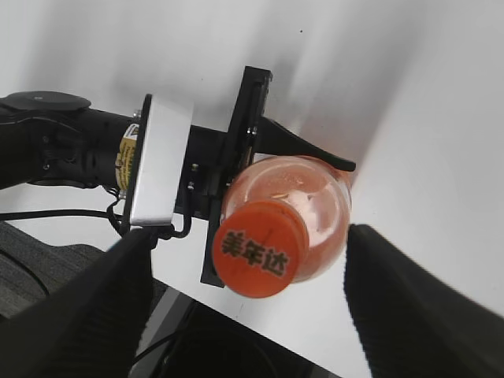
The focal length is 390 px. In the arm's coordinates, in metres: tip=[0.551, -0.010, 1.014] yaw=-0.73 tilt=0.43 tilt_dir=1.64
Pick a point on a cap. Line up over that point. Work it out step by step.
Cap: pixel (260, 252)
Spot straight below the gripper: (252, 252)
Error right in the image ≈ 0.003 m
Error up in the image ≈ 0.000 m
Image right, in the arm's axes = (cos(yaw), sin(yaw)) = (cos(-0.73), sin(-0.73)) = (0.745, -0.667)
Image up, in the arm's axes = (-sin(yaw), cos(yaw)) = (0.667, 0.745)
Move = error right × image right + error up × image up = 0.003 × (0.745, -0.667) + 0.000 × (0.667, 0.745) = (0.002, -0.002) m
New position = tip + move = (0.551, -0.010) + (0.002, -0.002) = (0.553, -0.012) m
Distance to move = √(0.002² + (-0.002)²) = 0.003 m
Lined up before moving (within 0.02 m)? 0.003 < 0.02, so yes
